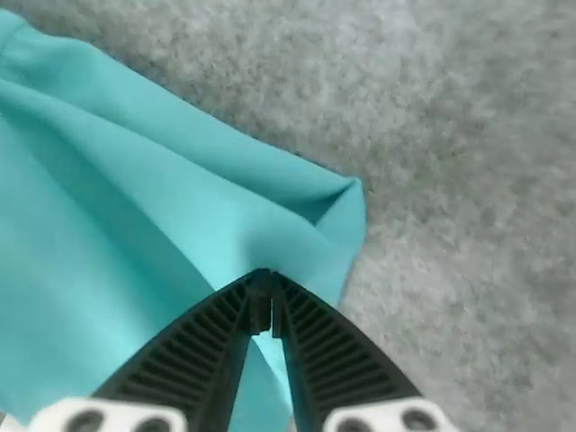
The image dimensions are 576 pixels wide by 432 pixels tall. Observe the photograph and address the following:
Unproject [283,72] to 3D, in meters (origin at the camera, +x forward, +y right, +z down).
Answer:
(0.133, -0.004, -0.047)

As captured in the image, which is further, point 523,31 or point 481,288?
point 481,288

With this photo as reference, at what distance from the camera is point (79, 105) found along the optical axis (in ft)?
0.43

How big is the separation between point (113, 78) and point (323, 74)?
67 millimetres

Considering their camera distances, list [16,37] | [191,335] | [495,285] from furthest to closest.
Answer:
[495,285] → [16,37] → [191,335]

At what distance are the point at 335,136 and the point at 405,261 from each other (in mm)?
54

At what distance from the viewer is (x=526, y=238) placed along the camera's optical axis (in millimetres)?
148

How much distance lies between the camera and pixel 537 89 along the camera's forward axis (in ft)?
0.44

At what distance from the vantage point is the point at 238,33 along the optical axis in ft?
0.43

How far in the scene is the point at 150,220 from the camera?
0.462 ft

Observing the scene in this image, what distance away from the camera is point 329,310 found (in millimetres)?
108

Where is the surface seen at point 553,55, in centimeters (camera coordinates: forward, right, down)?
(13.0, 8.2, -5.2)

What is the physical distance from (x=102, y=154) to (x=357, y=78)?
3.41 inches

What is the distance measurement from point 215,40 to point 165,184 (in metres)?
0.05

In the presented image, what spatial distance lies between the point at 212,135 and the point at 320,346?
7.5cm

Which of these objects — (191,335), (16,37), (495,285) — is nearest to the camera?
(191,335)

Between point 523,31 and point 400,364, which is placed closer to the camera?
point 523,31

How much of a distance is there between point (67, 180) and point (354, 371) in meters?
0.11

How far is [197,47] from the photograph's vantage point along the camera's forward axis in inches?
5.18

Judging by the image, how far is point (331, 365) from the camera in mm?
89

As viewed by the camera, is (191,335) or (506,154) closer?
(191,335)

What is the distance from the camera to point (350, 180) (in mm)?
141

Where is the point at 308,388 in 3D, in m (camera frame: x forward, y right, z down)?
(0.083, 0.002, 0.035)
